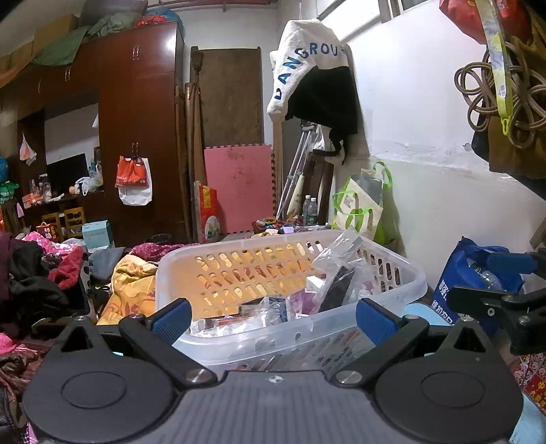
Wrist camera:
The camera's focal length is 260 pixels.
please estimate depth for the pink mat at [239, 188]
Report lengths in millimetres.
2772 mm
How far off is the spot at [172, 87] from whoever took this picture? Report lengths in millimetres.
1870 mm
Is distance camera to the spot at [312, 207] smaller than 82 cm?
no
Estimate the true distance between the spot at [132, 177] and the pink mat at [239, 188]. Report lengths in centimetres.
118.3 cm
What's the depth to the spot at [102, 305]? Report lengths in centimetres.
87.7 cm
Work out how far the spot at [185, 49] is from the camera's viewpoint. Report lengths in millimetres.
2162 mm
